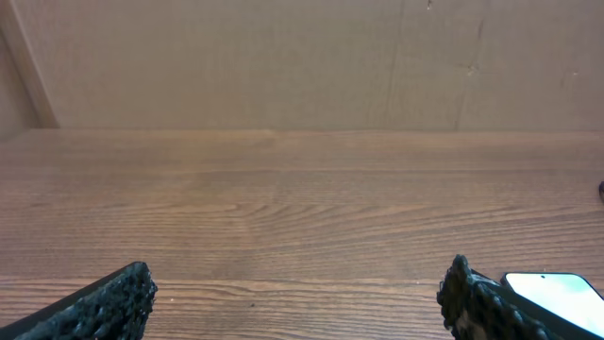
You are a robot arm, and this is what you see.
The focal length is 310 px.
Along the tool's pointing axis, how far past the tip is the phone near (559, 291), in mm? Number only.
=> 130
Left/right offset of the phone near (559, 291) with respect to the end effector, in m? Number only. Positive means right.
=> 0.235
